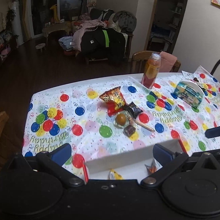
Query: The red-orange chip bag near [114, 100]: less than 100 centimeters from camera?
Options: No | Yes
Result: Yes
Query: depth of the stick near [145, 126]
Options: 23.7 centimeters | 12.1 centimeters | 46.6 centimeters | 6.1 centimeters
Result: 46.6 centimeters
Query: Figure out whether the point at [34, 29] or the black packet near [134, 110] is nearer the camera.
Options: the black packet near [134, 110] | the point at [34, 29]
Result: the black packet near [134, 110]
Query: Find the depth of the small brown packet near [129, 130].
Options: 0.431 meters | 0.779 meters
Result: 0.431 meters
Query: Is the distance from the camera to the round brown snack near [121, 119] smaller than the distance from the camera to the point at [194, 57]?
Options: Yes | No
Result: Yes
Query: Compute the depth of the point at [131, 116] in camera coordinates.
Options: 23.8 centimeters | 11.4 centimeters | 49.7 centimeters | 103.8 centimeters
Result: 49.7 centimeters
